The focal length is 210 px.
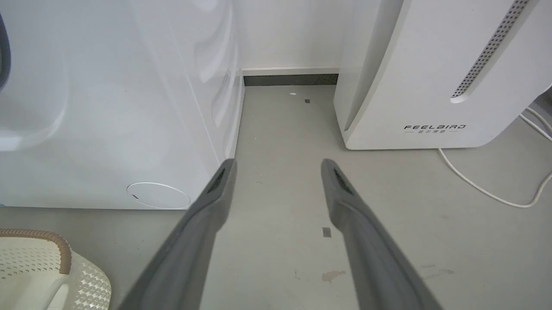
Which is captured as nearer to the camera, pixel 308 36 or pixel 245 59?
pixel 308 36

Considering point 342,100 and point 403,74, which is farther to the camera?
point 342,100

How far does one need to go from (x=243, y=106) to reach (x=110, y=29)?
56.8 cm

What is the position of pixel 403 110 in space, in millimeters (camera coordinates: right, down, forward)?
(273, -92, 451)

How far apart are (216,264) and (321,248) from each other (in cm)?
20.8

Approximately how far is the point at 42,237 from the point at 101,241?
157 millimetres

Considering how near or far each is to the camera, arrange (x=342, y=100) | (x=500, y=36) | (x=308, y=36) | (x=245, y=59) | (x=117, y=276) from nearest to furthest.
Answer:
(x=500, y=36) → (x=117, y=276) → (x=342, y=100) → (x=308, y=36) → (x=245, y=59)

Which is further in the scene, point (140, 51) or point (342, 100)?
point (342, 100)

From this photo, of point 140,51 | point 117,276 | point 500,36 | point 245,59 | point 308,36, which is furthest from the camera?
point 245,59

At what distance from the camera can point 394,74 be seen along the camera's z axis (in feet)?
1.249

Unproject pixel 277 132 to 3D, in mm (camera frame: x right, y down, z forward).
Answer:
(5, -62, 645)

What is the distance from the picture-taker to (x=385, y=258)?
64 millimetres

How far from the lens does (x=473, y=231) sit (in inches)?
17.00

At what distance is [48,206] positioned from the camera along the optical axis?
447mm

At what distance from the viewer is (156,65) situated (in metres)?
0.202

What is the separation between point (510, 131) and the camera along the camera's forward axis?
610 mm

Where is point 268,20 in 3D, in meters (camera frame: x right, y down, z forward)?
(-0.020, -0.402, 0.640)

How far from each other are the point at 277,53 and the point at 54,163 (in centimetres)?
64.0

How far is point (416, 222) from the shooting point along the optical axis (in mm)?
452

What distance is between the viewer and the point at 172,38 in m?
0.231

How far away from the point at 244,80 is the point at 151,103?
2.028ft

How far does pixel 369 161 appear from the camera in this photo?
1.846ft

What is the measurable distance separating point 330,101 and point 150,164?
597 millimetres
